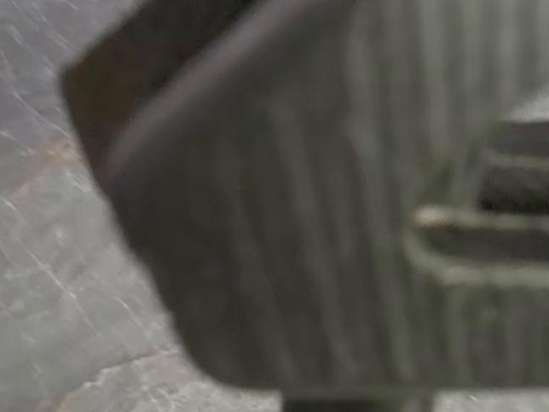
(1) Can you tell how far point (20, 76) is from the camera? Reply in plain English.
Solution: Close to 28.2 cm.
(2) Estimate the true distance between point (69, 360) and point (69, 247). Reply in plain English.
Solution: 4.7 cm or so.
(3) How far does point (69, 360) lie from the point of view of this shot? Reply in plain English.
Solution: Roughly 21.8 cm.
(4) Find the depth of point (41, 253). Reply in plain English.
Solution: I'd estimate 23.8 cm.
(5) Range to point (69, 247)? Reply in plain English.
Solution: The depth is 24.4 cm.
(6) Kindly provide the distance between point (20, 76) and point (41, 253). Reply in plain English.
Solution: It comes to 8.7 cm.
